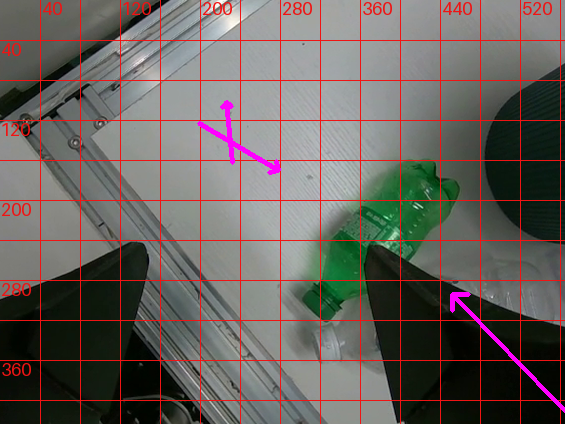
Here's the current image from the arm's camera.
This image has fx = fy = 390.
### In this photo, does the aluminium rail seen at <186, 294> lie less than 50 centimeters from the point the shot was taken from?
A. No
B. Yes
B

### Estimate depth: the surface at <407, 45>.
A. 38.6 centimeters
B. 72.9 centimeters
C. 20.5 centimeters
A

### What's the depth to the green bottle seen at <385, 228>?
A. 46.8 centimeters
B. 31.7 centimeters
B

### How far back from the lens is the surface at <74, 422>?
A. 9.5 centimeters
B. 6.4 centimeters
A

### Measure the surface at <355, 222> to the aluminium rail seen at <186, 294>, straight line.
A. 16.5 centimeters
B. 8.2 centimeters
A

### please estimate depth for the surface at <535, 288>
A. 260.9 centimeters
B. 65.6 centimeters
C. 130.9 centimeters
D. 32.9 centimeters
D

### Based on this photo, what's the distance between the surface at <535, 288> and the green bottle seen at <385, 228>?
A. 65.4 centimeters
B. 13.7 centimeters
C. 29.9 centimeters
B

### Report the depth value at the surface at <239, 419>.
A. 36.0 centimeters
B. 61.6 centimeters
A

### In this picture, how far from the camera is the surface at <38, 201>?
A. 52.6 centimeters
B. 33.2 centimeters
B

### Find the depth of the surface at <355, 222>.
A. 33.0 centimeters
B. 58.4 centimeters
A

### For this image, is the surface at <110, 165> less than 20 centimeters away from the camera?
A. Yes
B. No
B

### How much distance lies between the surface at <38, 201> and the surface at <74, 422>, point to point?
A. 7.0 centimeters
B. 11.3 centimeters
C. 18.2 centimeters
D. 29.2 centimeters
D

